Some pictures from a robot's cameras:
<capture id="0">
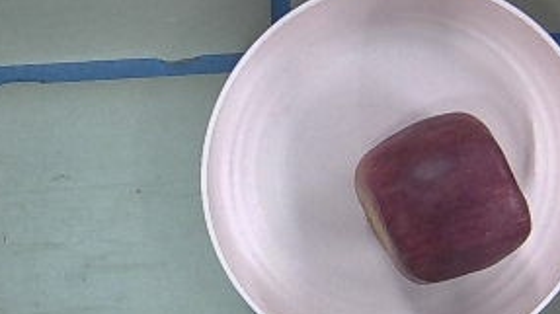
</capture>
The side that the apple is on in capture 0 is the right.
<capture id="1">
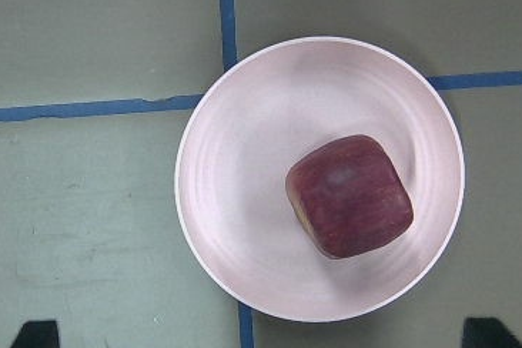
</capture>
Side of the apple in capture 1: right.
